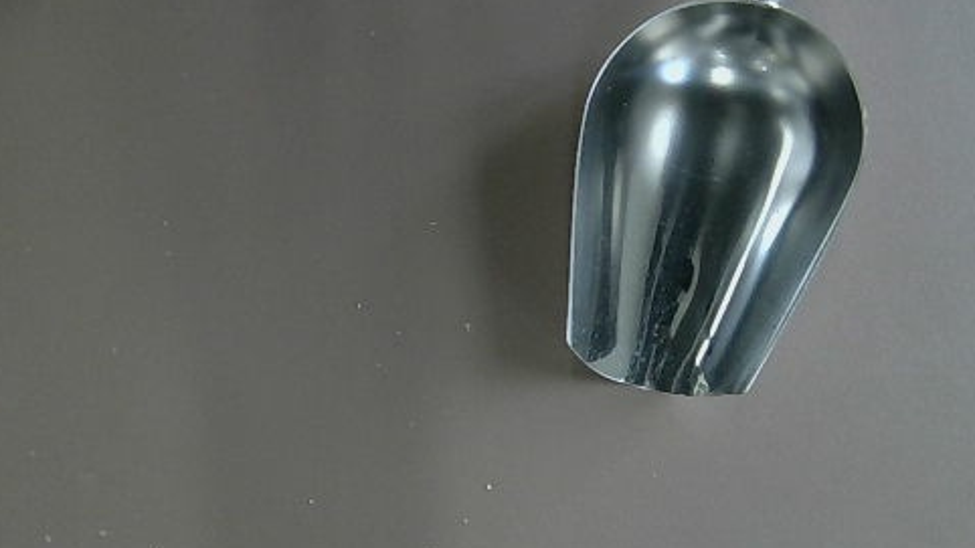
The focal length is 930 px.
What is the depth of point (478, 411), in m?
0.368
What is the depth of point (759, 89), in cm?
33.7
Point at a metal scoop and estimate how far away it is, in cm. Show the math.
Pixel: (723, 128)
Endpoints: (612, 55), (856, 95)
Span in pixels = sqrt((856 - 612)^2 + (95 - 55)^2) = 247 px
True span: about 8.4 cm
Depth = focal length * true span / span in pixels = 930 * 8.4 / 247 = 31.6 cm
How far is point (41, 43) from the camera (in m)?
0.368
